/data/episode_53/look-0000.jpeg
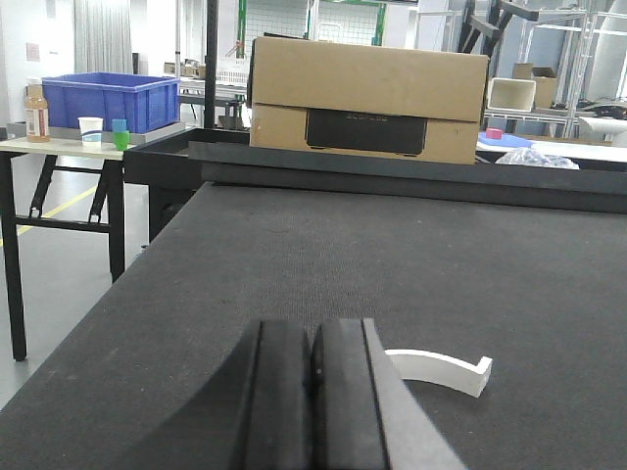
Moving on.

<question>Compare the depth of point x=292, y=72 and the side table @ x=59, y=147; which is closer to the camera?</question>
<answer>Point x=292, y=72</answer>
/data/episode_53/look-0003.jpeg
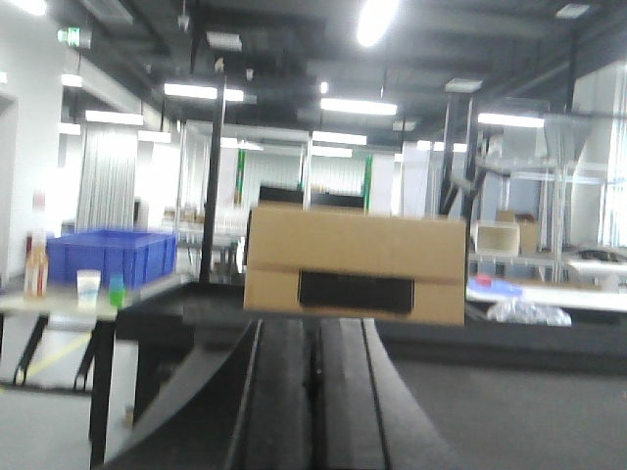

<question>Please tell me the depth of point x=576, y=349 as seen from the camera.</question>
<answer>38.4 in</answer>
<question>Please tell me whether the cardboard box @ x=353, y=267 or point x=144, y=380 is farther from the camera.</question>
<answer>Point x=144, y=380</answer>
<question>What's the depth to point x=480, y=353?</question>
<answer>38.5 in</answer>
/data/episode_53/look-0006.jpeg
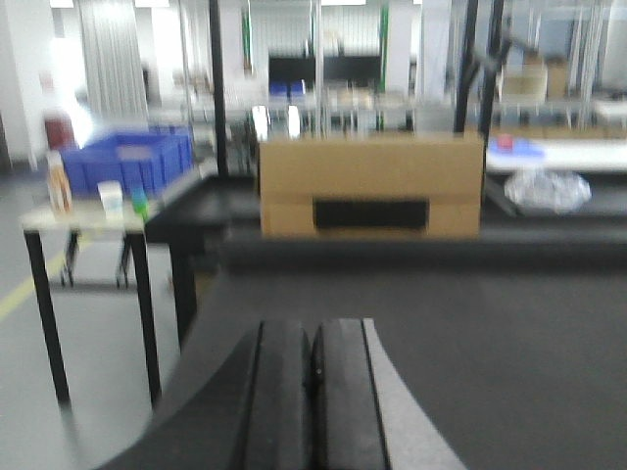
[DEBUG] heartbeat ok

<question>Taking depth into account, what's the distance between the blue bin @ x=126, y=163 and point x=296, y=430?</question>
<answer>62.2 in</answer>
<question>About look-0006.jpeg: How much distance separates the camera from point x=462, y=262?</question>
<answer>40.4 in</answer>
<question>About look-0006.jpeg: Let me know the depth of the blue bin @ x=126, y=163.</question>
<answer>60.5 in</answer>
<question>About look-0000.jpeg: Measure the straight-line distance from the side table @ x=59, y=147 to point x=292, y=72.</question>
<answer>31.6 in</answer>
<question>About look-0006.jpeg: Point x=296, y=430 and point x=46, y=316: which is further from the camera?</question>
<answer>Point x=46, y=316</answer>
